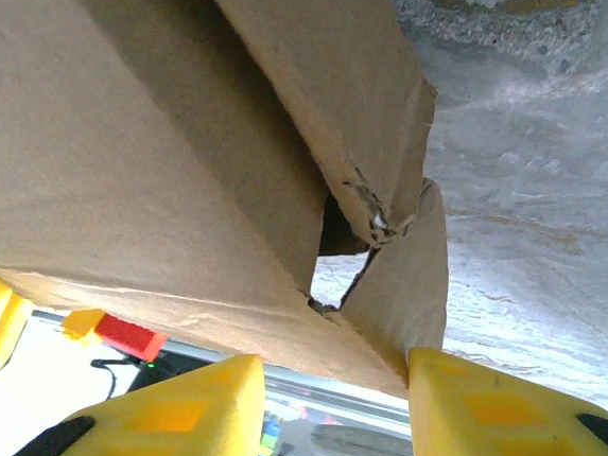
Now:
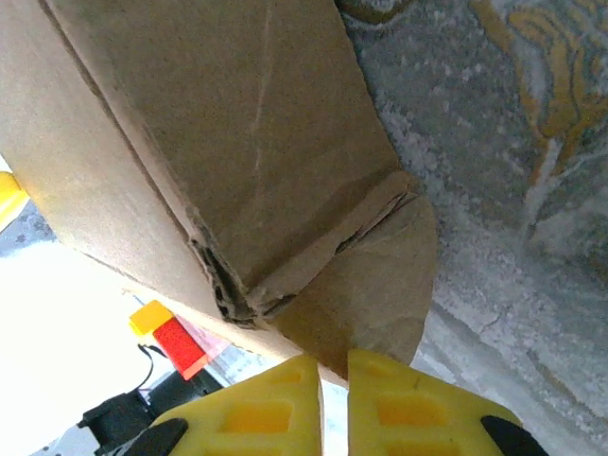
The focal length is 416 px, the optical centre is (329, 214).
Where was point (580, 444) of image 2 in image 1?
[492, 70]
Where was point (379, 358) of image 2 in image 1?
on the gripper
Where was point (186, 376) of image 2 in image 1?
[148, 359]
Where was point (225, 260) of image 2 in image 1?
moved
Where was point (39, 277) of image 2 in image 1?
out of view
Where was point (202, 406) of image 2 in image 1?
on the gripper
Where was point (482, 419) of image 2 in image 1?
on the gripper
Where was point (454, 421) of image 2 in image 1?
on the gripper
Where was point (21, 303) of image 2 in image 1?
out of view
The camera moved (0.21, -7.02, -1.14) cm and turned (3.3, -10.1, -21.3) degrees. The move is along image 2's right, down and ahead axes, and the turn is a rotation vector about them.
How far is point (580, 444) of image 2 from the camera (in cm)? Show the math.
In image 1: (492, 70)
Lens distortion: small
With the camera's turn undone = (492, 70) rotated by (-3.3, 10.1, 21.3) degrees = (621, 171)
Shift in y = 171 − 444 = -273 px
Pixels from centre = 171 − 214 = -43 px
Depth = (focal length × move down − pixels from centre × move ahead) ÷ shift = (416 × (-7.02) − (-43) × (-1.14)) ÷ (-273) = (-2920.32 − 49.02) ÷ (-273) = -2969.34 ÷ (-273) = 10.9 cm
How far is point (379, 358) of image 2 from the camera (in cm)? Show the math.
In image 1: it moves with the camera, so can't triangulate
Depth ≈ 8.5 cm
